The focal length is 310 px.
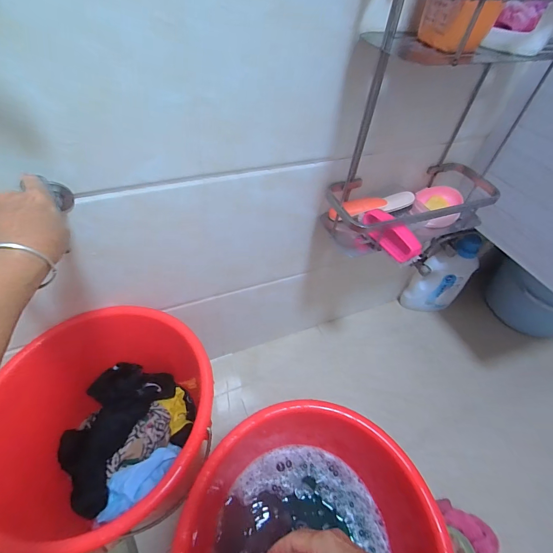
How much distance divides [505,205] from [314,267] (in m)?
0.44

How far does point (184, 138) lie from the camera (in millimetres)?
434

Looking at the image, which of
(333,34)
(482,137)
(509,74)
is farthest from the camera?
(482,137)

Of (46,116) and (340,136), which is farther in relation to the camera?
(340,136)

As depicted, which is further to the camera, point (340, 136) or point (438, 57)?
point (340, 136)

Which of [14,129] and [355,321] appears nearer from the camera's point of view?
[14,129]

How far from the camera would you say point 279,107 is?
0.47 m

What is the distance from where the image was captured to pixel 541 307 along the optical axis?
0.94m

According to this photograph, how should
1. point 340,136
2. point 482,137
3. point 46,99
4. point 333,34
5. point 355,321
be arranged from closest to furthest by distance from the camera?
point 46,99 → point 333,34 → point 340,136 → point 482,137 → point 355,321

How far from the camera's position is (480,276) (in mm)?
1057

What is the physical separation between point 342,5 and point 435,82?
231 mm

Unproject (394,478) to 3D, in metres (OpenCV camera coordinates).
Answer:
(0.205, 0.353, 0.549)

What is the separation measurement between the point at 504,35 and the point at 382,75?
14.9 cm

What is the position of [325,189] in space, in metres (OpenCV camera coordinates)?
(0.093, -0.164, 0.593)

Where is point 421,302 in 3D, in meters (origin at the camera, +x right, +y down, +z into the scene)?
(0.480, 0.087, 1.046)

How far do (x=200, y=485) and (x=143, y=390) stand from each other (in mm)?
299

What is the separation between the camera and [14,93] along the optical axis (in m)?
0.34

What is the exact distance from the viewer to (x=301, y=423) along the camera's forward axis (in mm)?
675

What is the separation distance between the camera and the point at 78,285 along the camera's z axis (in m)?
0.55

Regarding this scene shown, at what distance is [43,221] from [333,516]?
61.7 cm

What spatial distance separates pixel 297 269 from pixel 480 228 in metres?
0.45

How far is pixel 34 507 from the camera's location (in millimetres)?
522

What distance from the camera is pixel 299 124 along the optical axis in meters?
0.50
